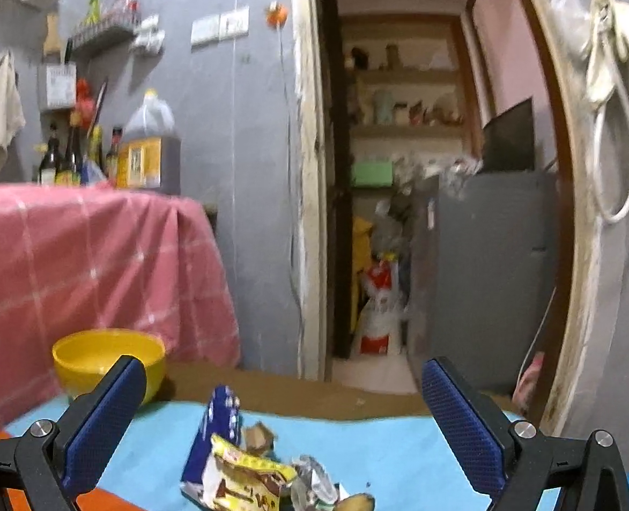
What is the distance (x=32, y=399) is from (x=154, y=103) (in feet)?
1.97

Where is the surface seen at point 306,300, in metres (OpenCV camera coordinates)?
(-0.018, 0.105, 0.766)

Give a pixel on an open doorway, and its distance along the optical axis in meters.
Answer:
(402, 173), 1.810 meters

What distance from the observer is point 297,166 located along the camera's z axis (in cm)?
73.2

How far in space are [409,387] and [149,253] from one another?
1.19m

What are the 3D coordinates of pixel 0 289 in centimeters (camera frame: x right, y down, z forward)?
(-33.4, 3.5, 23.1)

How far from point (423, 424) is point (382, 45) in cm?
225.0

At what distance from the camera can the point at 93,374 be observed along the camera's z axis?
250mm

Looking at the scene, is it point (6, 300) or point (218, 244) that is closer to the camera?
point (6, 300)

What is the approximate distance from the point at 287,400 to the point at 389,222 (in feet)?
4.74

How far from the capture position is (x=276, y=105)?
0.72m

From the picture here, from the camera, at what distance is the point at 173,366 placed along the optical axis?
41.8 cm

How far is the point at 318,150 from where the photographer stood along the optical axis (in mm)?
737

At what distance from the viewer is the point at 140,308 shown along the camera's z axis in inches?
18.68

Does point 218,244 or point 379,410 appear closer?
point 379,410

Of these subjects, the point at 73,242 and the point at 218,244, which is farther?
the point at 218,244

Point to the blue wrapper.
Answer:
(214, 436)

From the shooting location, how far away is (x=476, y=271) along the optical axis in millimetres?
1032

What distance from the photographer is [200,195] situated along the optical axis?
77.8 centimetres

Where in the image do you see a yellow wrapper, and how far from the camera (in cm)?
(249, 487), 17.9 cm
